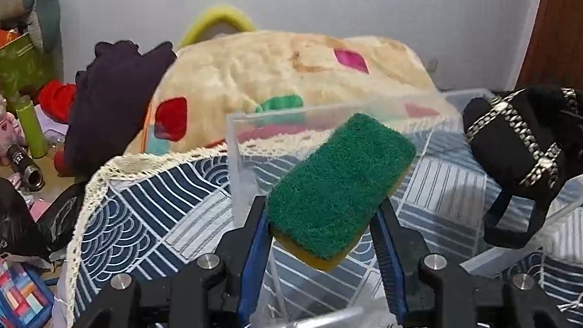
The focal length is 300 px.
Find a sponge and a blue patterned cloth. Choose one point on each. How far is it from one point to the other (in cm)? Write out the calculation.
Sponge: pixel (324, 205), depth ≈ 10.6 cm
Blue patterned cloth: pixel (149, 227), depth ≈ 21.5 cm
Offset across the image ≈ 15.7 cm
Depth offset = 21.5 − 10.6 = 10.9 cm
Distance = √(offset across the image² + depth offset²) = √(15.7² + 10.9²) = 19.1 cm
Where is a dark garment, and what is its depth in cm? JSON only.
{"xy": [117, 87], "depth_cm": 54.1}
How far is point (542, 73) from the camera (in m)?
1.795
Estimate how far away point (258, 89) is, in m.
0.613
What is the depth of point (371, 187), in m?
0.111
